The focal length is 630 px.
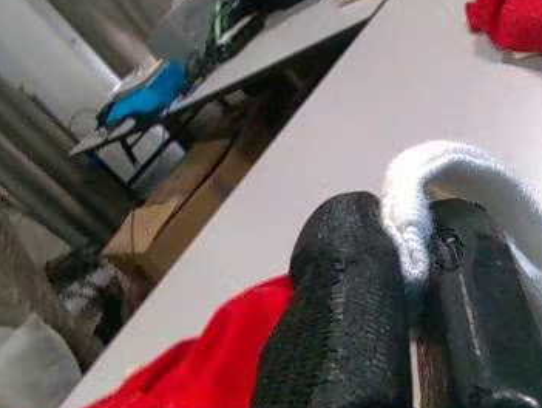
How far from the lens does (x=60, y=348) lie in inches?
50.75

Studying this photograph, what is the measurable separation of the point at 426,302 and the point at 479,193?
0.03 metres

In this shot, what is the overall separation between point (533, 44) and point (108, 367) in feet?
1.77

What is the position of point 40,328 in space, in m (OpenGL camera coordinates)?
(-0.441, -0.240, -1.292)

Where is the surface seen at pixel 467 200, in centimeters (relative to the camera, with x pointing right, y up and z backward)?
(3.0, 0.1, -9.4)

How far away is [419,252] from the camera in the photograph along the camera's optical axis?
0.254ft

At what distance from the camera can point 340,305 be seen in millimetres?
68

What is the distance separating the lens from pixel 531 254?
0.09 meters

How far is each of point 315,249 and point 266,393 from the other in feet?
0.07

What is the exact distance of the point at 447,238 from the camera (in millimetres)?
79

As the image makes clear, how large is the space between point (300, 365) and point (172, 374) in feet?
1.03

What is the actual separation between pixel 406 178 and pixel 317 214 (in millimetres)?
14

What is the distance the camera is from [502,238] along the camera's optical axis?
7.8 centimetres

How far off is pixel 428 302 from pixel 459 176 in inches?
1.02

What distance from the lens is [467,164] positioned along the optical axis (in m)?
0.09

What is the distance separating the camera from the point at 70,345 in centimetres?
133.4

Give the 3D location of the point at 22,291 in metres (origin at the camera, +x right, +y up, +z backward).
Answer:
(-0.491, -0.173, -1.332)

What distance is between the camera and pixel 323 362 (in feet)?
0.20
